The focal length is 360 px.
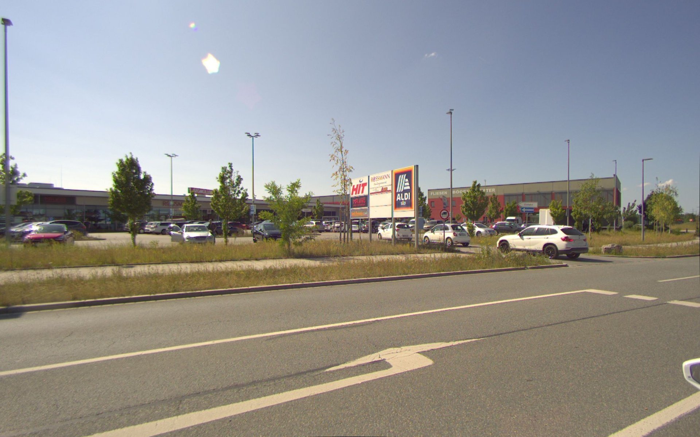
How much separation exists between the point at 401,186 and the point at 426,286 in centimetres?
1288

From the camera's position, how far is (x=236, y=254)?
46.5 ft

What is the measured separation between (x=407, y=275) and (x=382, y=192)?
12345 millimetres

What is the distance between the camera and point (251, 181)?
37.8 m

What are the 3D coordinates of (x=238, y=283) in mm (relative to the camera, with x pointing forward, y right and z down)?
(8713, -2774, 1457)

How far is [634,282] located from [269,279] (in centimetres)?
945

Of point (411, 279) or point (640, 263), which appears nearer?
point (411, 279)

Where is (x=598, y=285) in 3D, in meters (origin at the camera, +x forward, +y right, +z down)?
(8.71, 5.98, 1.50)

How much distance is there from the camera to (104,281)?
792 cm

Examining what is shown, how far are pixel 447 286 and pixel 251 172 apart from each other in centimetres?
3247

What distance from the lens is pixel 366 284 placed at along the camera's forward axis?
29.6 ft

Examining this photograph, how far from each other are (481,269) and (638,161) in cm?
2895

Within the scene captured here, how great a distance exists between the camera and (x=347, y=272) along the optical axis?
10.6 metres

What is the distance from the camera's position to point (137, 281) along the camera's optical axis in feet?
28.3

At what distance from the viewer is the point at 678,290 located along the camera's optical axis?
816 centimetres

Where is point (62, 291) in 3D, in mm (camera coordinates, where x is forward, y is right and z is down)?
(7519, -6076, 1412)

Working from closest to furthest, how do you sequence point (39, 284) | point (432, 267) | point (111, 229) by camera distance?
1. point (39, 284)
2. point (432, 267)
3. point (111, 229)

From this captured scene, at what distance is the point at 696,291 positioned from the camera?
25.5 ft

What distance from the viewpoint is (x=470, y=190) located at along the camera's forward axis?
3089 centimetres

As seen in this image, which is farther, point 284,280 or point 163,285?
point 284,280

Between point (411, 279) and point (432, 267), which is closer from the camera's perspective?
point (411, 279)

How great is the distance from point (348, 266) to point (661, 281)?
8.40 metres

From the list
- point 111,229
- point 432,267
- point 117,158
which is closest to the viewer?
point 432,267
